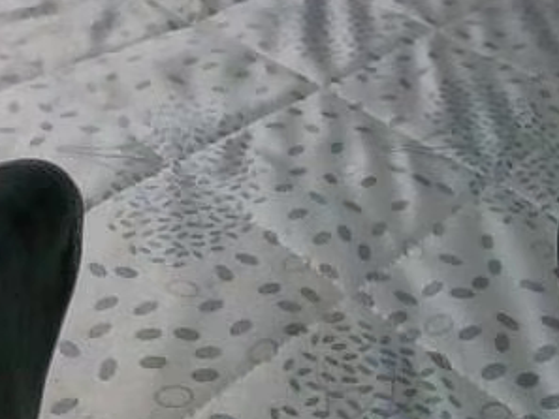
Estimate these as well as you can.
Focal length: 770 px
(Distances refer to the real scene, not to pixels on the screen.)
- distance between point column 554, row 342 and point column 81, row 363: 16.4 cm
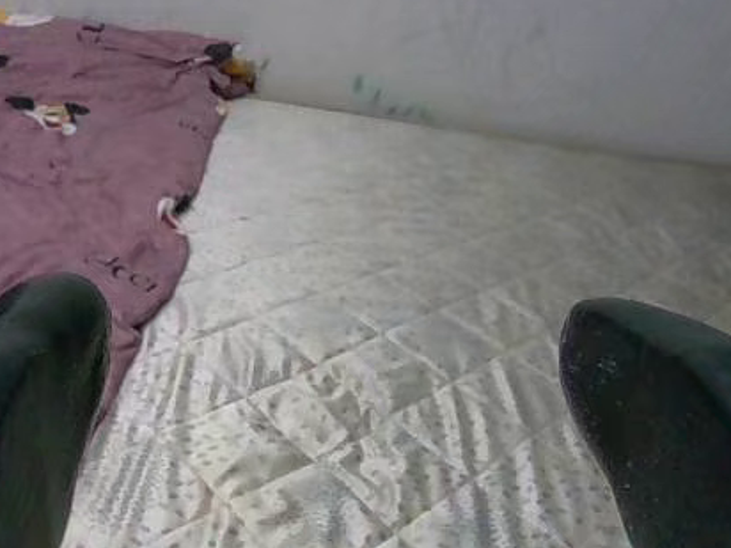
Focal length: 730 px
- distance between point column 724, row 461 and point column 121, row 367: 64.7 cm
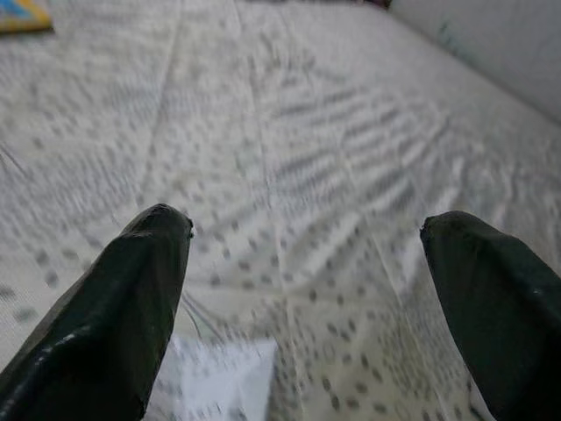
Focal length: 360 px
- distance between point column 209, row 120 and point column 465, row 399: 30.6 cm
